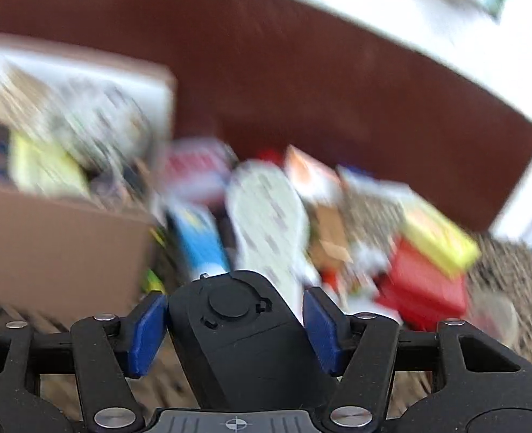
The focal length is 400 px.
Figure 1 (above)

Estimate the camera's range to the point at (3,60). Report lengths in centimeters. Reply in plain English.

The point at (3,60) appears at a camera distance of 35.8 centimetres.

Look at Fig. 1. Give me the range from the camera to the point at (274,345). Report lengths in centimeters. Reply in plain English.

From the lens, the point at (274,345) is about 12.7 centimetres away.

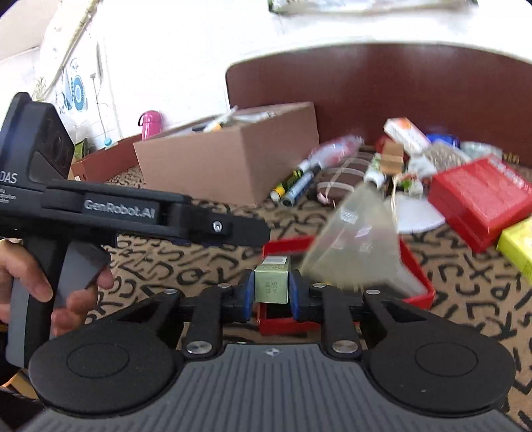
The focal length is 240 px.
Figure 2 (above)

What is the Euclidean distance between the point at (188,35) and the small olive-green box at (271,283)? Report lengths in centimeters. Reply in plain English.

Between the point at (188,35) and the small olive-green box at (271,283), the distance is 74.4 centimetres.

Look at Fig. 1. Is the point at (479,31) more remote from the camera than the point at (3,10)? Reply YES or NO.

YES

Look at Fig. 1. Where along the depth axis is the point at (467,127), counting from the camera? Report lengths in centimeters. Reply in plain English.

The camera is separated from the point at (467,127) by 54.6 centimetres.

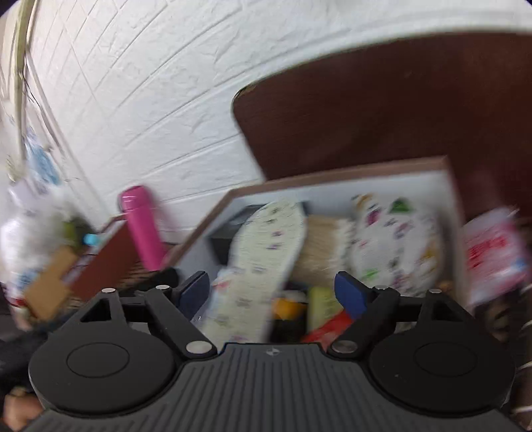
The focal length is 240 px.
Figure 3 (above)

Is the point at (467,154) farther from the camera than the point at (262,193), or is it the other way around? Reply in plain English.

Of the point at (467,154) and the point at (262,193), the more distant from the viewpoint is the point at (262,193).

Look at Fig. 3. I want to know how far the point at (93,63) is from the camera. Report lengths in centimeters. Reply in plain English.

The distance from the camera to the point at (93,63) is 33.2 centimetres.

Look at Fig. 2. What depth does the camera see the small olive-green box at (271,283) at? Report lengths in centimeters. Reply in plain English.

The range from the camera to the small olive-green box at (271,283) is 12.4 centimetres.

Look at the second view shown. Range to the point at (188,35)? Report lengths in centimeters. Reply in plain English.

The point at (188,35) lies at roughly 55.3 centimetres from the camera.

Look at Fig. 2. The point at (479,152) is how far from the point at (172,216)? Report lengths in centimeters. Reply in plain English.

The point at (172,216) and the point at (479,152) sit about 46.7 centimetres from each other.

